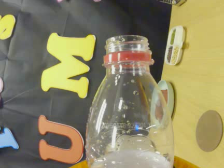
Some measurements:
The spot at [183, 152] sits 39.4 centimeters from the camera.
The picture puts the bottle at [129, 132] at a depth of 8.9 centimeters.
The depth at the spot at [134, 16] is 78.9 centimeters.
The z-distance from the camera to the spot at [145, 75] is 9.8 centimeters.
The spot at [60, 150] lies at roughly 90.2 centimeters from the camera.
Checking the spot at [100, 13] against the spot at [186, 98], the farther from the camera turns out to be the spot at [100, 13].
Measured in 3D, the distance from the spot at [60, 86] to the bottle at [129, 132] is 83.3 centimeters.
Along the camera's viewing axis, the spot at [60, 86] is 87.2 centimeters out.
